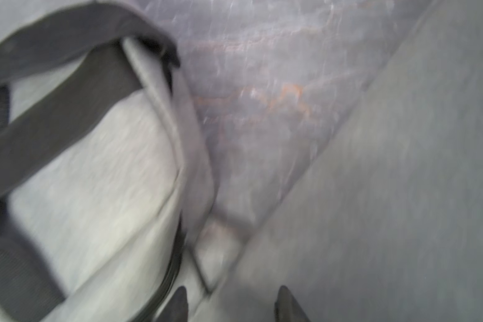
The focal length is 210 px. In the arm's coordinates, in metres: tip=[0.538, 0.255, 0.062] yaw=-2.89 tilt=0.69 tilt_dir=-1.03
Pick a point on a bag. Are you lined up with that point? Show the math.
Bag: pixel (70, 159)
Spot straight below the gripper: (243, 281)
Gap right in the picture ≈ -0.084 m
Gap up in the picture ≈ 0.064 m
Picture right, in the arm's axes = (cos(yaw), sin(yaw)) = (cos(-2.89), sin(-2.89)) = (-0.969, -0.249)
Picture up, in the arm's axes = (-sin(yaw), cos(yaw)) = (0.249, -0.969)
Move = gap right · picture right + gap up · picture up = -0.084 · (-0.969, -0.249) + 0.064 · (0.249, -0.969) = (0.097, -0.041) m
New position = tip + move = (0.538, 0.255) + (0.097, -0.041) = (0.635, 0.214) m
Distance to move = √(0.097² + (-0.041)²) = 0.105 m
Lined up (within 0.02 m)? 0.105 ≥ 0.02, so no
